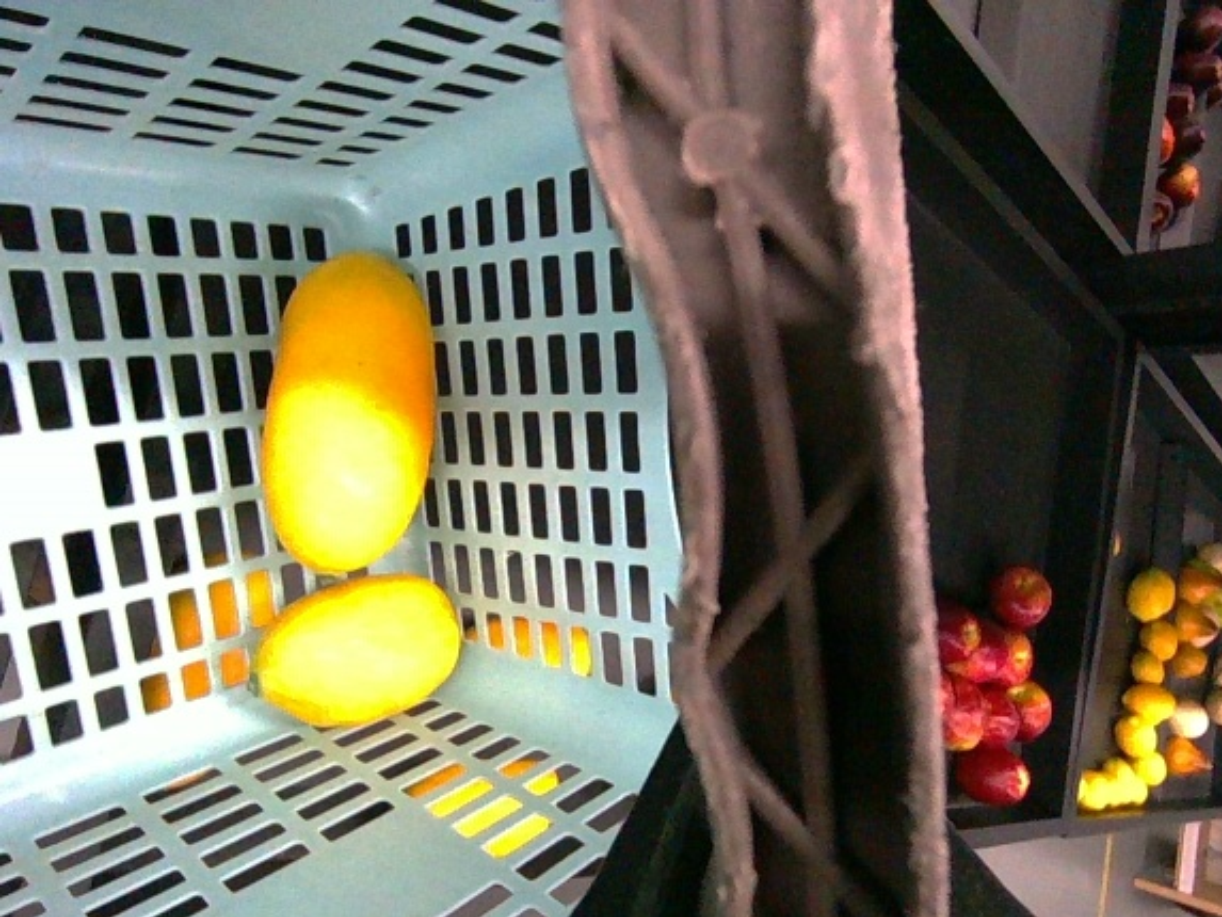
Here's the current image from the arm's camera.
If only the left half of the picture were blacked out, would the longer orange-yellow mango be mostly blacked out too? yes
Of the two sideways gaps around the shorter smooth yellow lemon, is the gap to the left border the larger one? no
